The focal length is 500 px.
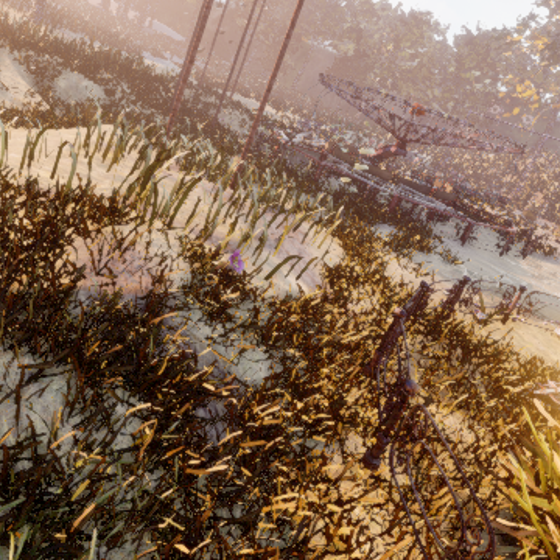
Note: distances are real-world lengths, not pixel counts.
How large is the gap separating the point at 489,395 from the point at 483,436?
1.48 meters

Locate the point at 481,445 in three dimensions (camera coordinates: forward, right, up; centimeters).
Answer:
(775, 269, -217)

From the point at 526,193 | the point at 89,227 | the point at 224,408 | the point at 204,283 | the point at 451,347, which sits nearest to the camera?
the point at 224,408

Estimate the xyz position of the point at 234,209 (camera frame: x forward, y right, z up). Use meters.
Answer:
(10.62, -1.03, 1.57)

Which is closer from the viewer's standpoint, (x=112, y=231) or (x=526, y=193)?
(x=112, y=231)

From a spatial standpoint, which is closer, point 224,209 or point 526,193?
point 224,209

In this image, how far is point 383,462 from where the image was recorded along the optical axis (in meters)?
6.80

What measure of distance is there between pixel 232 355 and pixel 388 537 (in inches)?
93.6

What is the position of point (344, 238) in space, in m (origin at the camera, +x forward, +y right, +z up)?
(13.90, 1.68, 1.22)

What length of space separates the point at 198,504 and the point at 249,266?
487 cm

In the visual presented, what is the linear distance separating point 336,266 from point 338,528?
6.93 meters

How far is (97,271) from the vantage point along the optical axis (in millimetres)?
5688

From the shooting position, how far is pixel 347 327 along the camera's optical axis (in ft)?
28.3

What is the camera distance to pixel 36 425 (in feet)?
12.4

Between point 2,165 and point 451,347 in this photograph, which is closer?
point 2,165

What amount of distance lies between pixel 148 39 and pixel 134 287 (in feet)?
211

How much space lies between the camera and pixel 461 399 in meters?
8.18

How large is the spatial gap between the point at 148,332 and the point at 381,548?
315cm

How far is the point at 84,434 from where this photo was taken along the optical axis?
407 centimetres

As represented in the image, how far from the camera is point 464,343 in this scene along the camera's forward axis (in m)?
10.4

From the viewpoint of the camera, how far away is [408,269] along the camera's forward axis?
44.7 feet

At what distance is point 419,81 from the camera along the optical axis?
75.1 metres

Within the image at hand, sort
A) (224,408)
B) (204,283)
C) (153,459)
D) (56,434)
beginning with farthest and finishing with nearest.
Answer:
(204,283) → (224,408) → (153,459) → (56,434)
